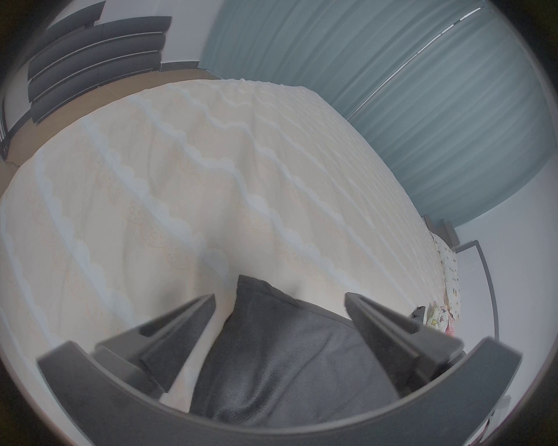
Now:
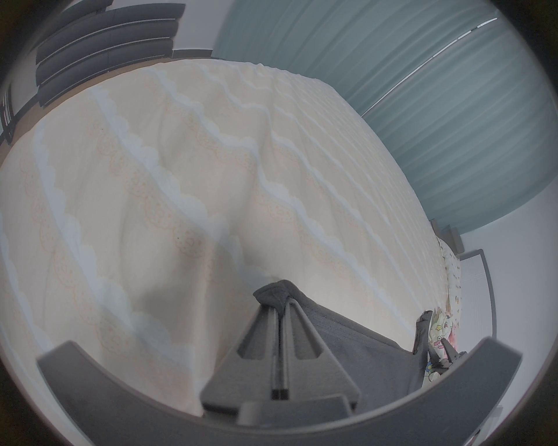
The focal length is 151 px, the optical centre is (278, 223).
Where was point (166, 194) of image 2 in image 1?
[158, 219]
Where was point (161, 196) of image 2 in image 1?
[153, 220]
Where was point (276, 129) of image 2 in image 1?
[254, 146]
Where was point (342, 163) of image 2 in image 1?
[322, 171]
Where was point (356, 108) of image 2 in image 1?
[343, 111]
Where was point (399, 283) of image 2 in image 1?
[384, 282]
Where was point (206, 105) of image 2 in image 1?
[188, 131]
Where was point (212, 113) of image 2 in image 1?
[193, 139]
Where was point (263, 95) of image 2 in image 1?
[242, 112]
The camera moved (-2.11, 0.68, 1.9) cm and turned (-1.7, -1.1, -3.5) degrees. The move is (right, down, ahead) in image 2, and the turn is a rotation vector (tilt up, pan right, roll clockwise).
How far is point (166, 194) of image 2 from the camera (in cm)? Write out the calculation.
Same point in image 1: (158, 219)
Lens distortion: too large to triangulate
Estimated depth: about 8.9 cm
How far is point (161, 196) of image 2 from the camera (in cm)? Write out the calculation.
Same point in image 1: (153, 220)
Lens distortion: too large to triangulate
Estimated depth: about 8.7 cm
